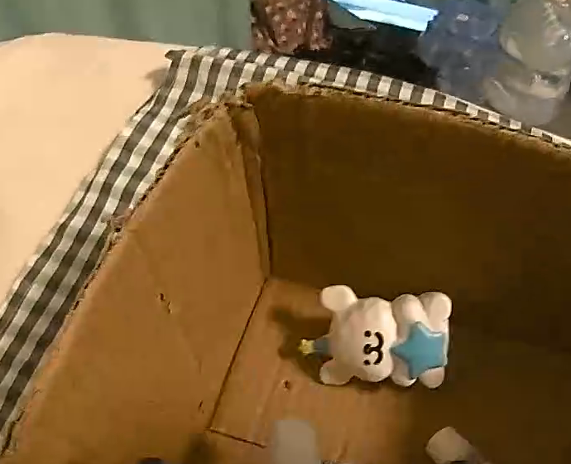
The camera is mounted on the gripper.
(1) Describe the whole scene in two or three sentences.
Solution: An open cardboard box sits with a white bear-like figurine holding a light blue star lying on its side inside it. A black and white checkered cloth runs along the outside of the box, next to a pale surface. Some clear plastic bottles and a dark reddish patterned item are visible in the background.
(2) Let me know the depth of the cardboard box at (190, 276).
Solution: The cardboard box at (190, 276) has a depth from the camera of 20.7 centimeters.
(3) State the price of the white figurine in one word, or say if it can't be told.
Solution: Unknown
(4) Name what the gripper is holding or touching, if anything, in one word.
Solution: Nothing
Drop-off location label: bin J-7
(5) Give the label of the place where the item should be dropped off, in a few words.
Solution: Bin J-7
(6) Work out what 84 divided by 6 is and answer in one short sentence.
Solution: 84 divided by 6 is 14.
